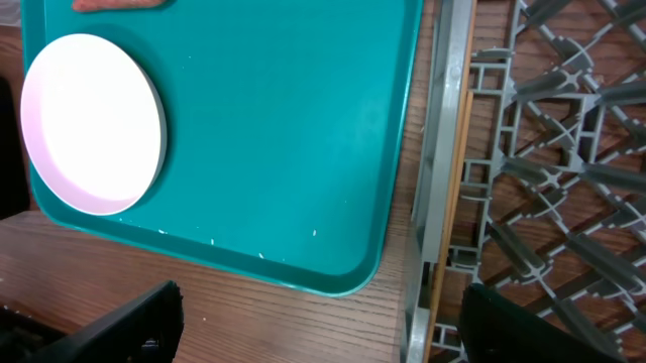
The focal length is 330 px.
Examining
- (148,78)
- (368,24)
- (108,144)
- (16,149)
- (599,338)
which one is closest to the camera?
(599,338)

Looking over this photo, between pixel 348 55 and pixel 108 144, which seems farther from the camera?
pixel 108 144

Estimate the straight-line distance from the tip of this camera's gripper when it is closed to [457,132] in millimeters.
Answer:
125

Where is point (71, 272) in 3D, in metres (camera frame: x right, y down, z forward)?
(-0.315, 0.118, 0.411)

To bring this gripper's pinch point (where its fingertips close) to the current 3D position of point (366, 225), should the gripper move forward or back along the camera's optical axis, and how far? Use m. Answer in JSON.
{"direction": "forward", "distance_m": 0.201}

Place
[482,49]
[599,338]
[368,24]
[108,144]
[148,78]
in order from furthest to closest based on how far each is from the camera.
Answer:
[108,144], [148,78], [368,24], [482,49], [599,338]

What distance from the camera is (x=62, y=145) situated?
0.371m

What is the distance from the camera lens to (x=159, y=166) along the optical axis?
1.075 feet

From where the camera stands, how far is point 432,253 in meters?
0.187

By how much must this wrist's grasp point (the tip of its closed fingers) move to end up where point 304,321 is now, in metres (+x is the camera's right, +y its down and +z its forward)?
(-0.016, 0.108, 0.237)

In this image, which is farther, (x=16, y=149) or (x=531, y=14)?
(x=16, y=149)

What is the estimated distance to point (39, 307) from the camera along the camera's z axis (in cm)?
43.7

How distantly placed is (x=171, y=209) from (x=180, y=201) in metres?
0.016

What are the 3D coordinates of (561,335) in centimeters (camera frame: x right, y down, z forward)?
(4.8, 3.1, 6.5)

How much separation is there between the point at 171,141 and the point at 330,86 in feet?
0.579

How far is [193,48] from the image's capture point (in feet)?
1.034

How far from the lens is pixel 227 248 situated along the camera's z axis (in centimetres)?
33.9

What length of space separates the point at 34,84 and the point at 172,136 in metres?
0.167

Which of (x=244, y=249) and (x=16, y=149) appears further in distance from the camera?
(x=16, y=149)

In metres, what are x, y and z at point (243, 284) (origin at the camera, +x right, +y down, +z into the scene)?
(-0.080, 0.110, 0.344)

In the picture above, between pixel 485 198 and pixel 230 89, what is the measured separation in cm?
24.3

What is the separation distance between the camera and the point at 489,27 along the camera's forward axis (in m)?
0.246

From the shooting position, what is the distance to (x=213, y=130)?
1.058 feet

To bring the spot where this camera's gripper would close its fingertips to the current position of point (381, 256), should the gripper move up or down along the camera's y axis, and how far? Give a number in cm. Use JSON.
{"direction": "down", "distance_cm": 3.5}

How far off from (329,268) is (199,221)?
14.6 cm

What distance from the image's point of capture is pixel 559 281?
26.3cm

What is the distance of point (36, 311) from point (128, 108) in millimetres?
327
